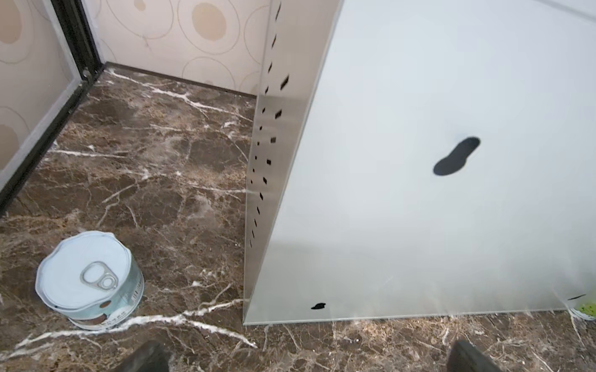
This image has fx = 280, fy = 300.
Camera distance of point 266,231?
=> It's 182 millimetres away.
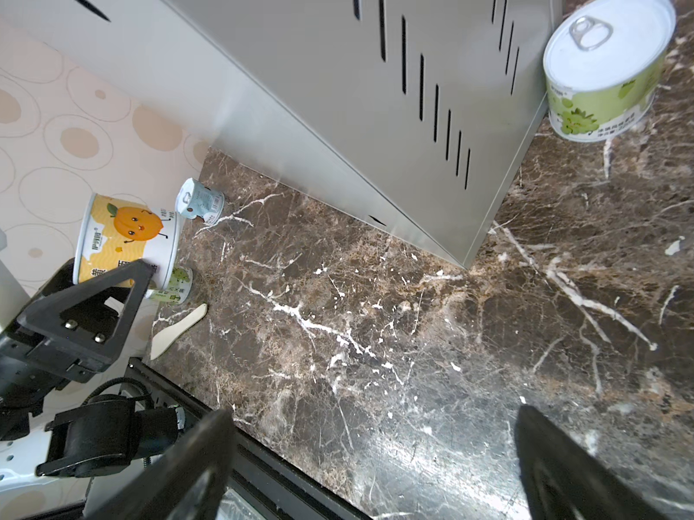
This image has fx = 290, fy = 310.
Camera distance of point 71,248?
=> It's 660 millimetres away.
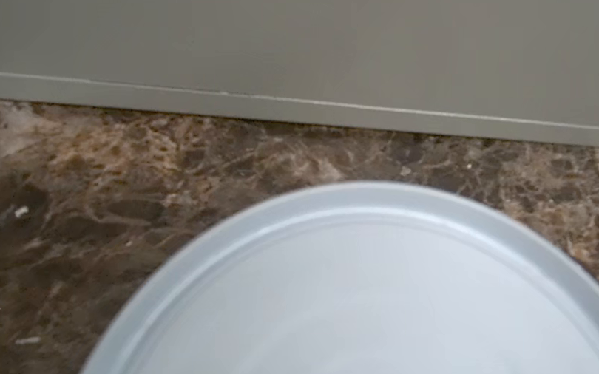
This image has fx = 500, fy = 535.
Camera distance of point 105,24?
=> It's 131 millimetres away.
